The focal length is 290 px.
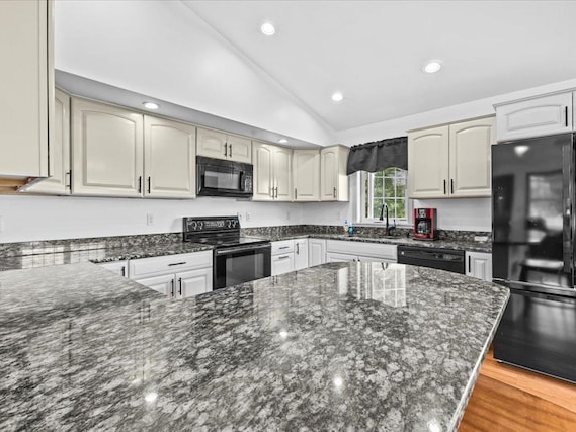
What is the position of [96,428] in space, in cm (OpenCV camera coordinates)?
(-26, 29, 39)

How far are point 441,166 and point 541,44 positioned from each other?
120cm

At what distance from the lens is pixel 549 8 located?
2.15 m

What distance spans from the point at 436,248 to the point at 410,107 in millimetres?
1789

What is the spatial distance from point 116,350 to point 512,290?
111 inches

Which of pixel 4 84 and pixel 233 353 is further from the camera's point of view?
pixel 4 84

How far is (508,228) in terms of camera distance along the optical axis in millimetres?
2372

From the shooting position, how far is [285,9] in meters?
2.55

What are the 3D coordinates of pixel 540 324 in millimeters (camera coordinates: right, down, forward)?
(1920, 826, 2273)

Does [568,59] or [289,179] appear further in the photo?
[289,179]

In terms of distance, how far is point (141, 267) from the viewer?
7.61 ft

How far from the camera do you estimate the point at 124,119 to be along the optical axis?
8.27ft

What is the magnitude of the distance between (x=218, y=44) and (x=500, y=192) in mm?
2877

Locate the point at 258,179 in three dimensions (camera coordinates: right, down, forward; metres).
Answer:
(-0.38, -0.46, 3.70)

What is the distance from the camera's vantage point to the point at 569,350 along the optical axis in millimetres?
2156

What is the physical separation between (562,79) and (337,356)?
3.58 metres

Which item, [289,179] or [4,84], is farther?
[289,179]

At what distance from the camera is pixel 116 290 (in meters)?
1.11

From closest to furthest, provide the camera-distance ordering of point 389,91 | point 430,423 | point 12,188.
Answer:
1. point 430,423
2. point 12,188
3. point 389,91

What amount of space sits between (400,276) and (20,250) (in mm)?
2780

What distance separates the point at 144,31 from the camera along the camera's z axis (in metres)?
2.29

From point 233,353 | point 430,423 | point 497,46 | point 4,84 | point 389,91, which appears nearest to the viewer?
point 430,423

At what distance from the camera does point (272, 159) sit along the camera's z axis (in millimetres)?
3908
